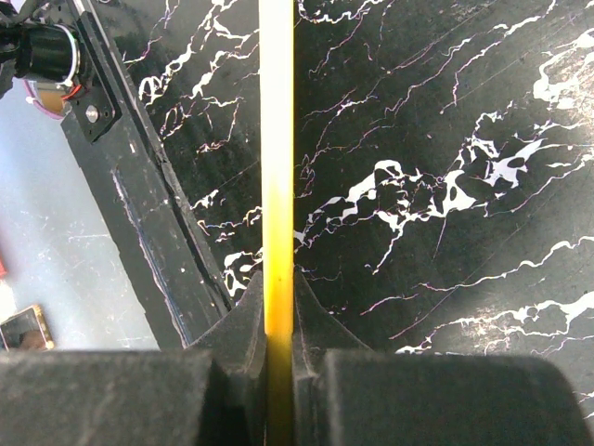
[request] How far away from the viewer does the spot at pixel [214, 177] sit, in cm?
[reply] 39.4
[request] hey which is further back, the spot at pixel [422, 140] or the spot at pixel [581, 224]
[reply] spot at pixel [422, 140]
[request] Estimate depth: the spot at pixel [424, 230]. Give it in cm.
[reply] 29.8
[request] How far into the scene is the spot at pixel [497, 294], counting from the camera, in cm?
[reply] 28.0
